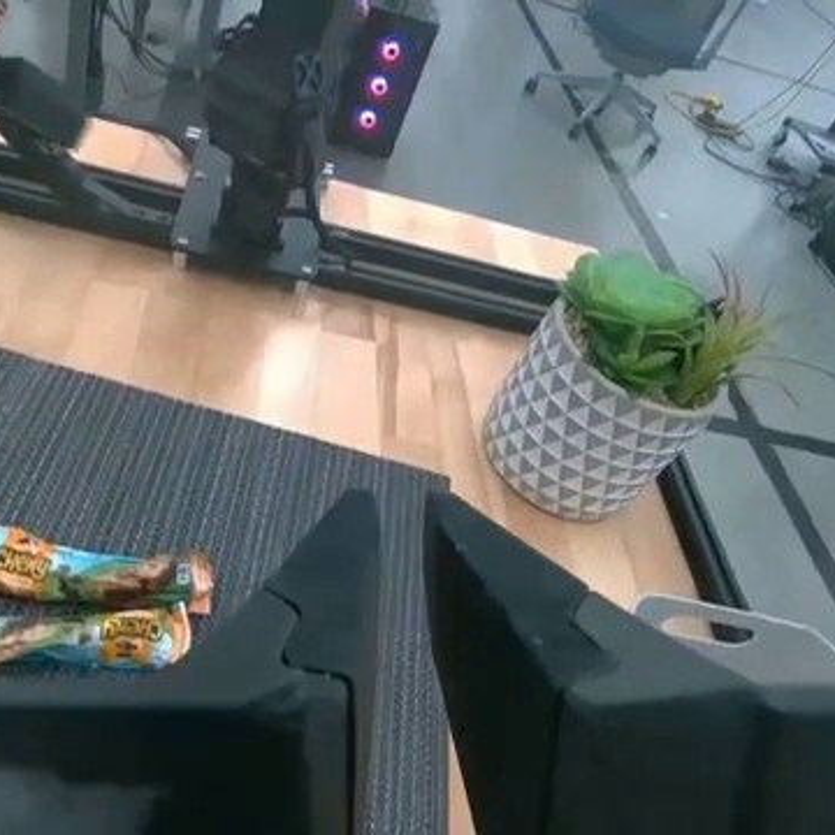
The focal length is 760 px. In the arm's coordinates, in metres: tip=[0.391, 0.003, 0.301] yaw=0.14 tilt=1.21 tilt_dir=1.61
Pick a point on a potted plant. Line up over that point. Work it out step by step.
Potted plant: pixel (627, 367)
Spot straight below the gripper: below the image
Gap right in the image ≈ 0.238 m
Gap up in the image ≈ 0.309 m
Image right, in the arm's axes = (cos(yaw), sin(yaw)) = (cos(0.14), sin(0.14)) = (0.990, 0.140)
Image up, in the arm's axes = (-sin(yaw), cos(yaw)) = (-0.140, 0.990)
Move = gap right × image right + gap up × image up = 0.238 × (0.990, 0.140) + 0.309 × (-0.140, 0.990) = (0.192, 0.339) m
Target = tip + move = (0.391, 0.003) + (0.192, 0.339) = (0.583, 0.342) m
Distance to move = √(0.192² + 0.339²) = 0.390 m
Lined up before the move (within 0.02 m)? 0.390 ≥ 0.02, so no
